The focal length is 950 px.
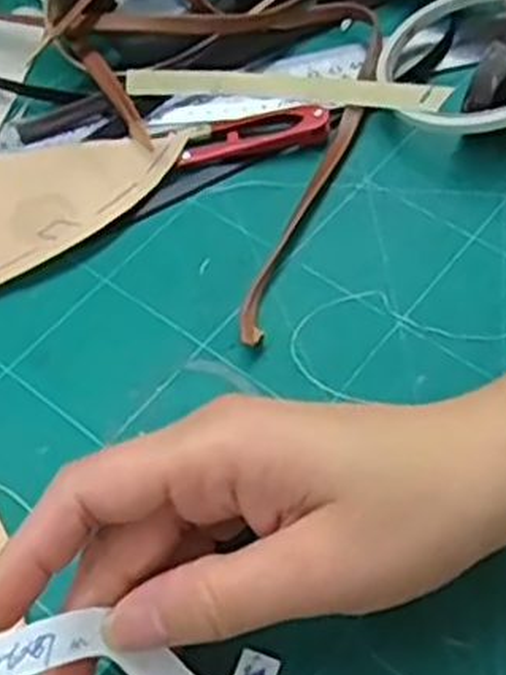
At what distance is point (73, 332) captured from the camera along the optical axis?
35.0cm

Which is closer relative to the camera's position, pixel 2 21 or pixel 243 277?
pixel 243 277

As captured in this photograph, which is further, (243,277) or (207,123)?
(207,123)

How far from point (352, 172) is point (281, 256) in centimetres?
5.1

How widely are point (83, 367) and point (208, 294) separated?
53mm

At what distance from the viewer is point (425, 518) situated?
0.775 ft

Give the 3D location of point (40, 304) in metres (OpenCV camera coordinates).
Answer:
(-0.080, -0.013, 0.357)

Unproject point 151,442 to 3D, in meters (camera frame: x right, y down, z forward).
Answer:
(-0.026, 0.027, 0.244)

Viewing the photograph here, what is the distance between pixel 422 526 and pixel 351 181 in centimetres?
17.9

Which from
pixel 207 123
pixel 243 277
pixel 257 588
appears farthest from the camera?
pixel 207 123

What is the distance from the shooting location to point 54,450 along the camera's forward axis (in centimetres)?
32.2

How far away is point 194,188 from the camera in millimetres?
383

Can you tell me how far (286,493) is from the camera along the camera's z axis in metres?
0.239

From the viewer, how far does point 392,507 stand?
23.6 cm

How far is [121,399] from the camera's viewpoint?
0.332 m

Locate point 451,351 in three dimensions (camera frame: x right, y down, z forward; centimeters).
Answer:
(6.9, 0.5, 33.2)

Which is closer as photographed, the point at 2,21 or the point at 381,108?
the point at 381,108

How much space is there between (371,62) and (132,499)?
24.2 centimetres

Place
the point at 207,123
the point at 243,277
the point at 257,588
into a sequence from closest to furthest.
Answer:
the point at 257,588 < the point at 243,277 < the point at 207,123

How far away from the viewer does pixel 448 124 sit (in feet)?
1.217

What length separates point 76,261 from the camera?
1.203ft

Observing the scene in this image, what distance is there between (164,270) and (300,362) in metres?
0.067

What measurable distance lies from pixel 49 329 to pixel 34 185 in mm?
71
